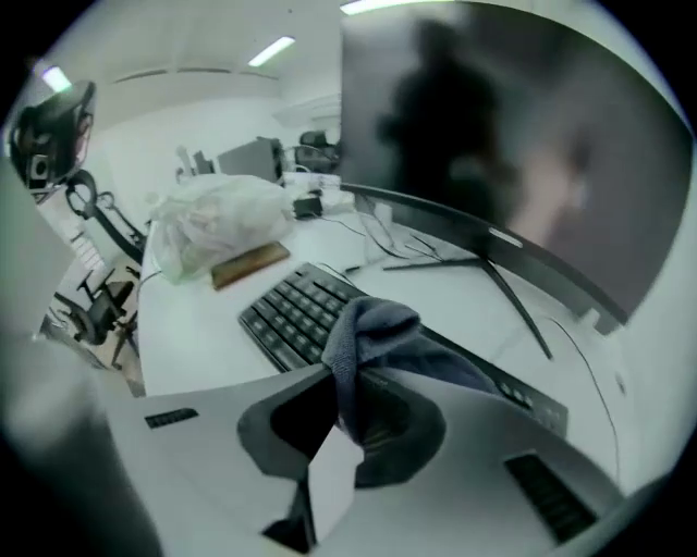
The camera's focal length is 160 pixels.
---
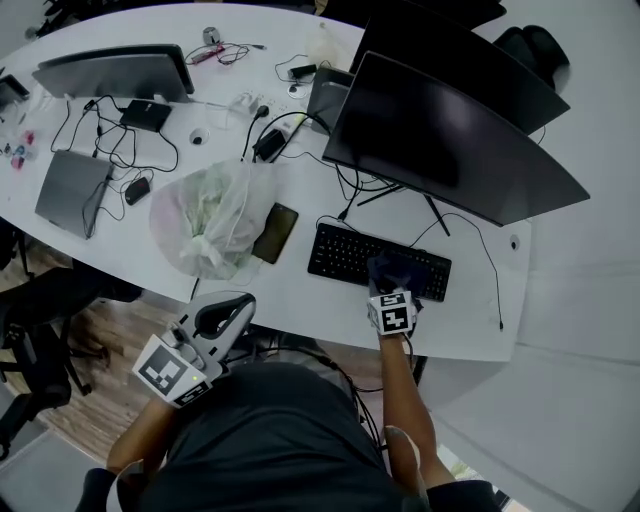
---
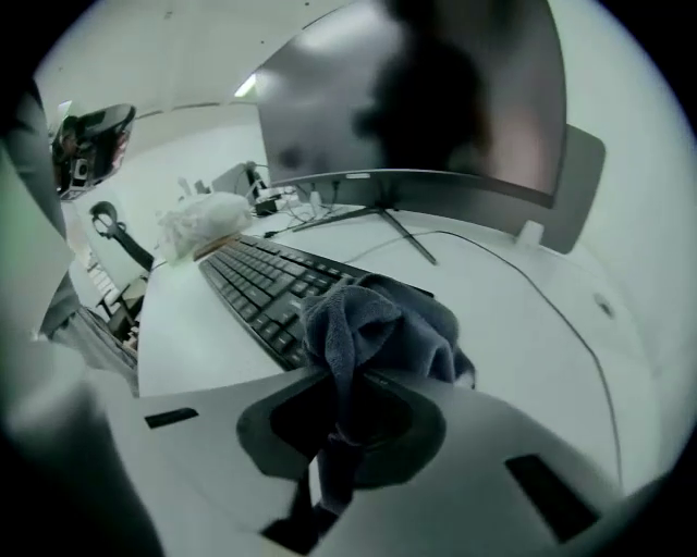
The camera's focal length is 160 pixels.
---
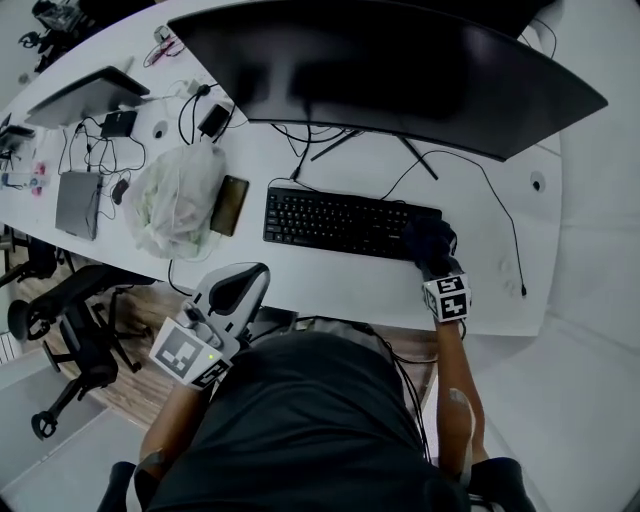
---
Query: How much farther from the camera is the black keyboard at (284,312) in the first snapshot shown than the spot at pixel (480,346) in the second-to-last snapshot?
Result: 6.6cm.
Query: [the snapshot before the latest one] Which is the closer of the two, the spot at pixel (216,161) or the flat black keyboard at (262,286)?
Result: The flat black keyboard at (262,286).
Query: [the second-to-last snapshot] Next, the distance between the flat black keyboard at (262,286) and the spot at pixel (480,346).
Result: 24.4cm.
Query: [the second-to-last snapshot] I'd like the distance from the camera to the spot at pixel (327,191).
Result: 47.6cm.
